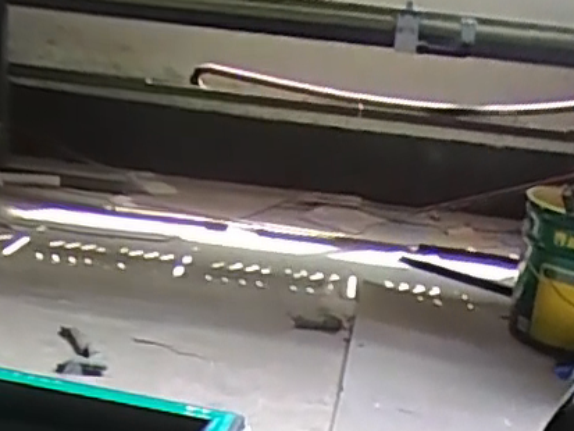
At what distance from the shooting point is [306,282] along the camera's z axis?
2.111 meters

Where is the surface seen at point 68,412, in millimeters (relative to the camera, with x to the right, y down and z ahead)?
(-286, 258, 1064)

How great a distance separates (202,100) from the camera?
8.411 feet

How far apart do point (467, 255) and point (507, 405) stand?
93.2 centimetres

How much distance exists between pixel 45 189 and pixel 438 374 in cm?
161.3

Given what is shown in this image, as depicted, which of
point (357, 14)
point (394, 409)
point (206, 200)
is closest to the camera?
point (394, 409)

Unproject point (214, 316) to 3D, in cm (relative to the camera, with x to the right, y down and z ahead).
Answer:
(-16.7, 23.3, 186.4)

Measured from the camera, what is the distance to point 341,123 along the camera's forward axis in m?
2.512

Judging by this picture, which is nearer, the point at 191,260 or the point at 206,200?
the point at 191,260

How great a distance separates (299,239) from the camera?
2504 millimetres

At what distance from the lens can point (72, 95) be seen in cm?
261.6

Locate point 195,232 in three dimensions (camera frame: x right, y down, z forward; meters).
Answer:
(-0.269, 0.051, 2.370)

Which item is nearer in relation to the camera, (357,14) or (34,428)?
(34,428)

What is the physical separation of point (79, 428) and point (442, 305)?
3.846ft

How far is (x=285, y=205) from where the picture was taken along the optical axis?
2749 millimetres

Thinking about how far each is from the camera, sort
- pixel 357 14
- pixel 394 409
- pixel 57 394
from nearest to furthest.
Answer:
pixel 57 394
pixel 394 409
pixel 357 14

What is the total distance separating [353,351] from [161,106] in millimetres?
1273

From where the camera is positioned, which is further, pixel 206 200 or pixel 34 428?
pixel 206 200

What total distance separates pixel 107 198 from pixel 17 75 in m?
0.483

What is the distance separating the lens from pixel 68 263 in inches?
83.82

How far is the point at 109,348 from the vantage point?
1629 mm

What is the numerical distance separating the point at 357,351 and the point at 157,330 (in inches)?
17.05

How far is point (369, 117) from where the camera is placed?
95.50 inches
